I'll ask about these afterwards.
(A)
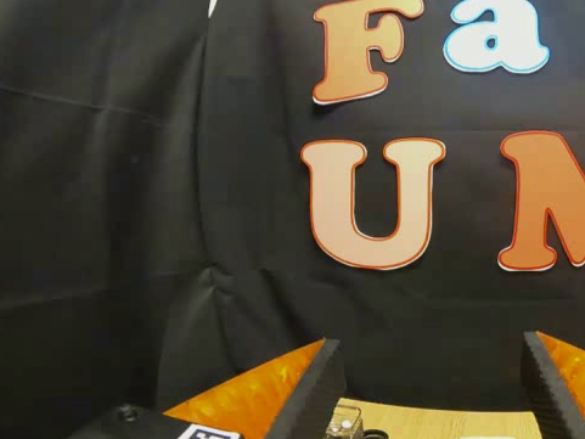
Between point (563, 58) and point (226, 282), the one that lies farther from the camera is point (226, 282).
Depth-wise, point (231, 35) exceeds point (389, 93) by 16 cm.
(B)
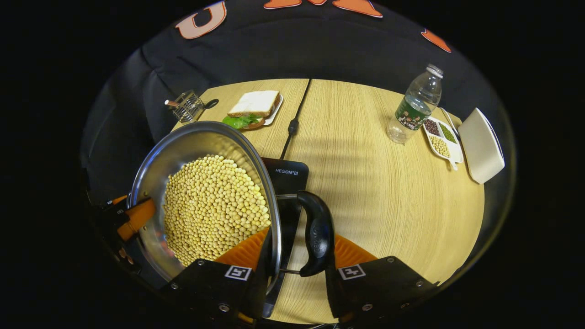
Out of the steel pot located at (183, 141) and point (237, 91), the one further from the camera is point (237, 91).
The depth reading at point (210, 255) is 14 cm.
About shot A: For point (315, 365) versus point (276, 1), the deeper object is point (276, 1).
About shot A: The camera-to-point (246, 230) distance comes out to 85 cm.
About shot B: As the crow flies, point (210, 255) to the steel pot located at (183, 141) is 19 cm.
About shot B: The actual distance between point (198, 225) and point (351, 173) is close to 26 cm.
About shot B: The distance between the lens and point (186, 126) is 16 cm.
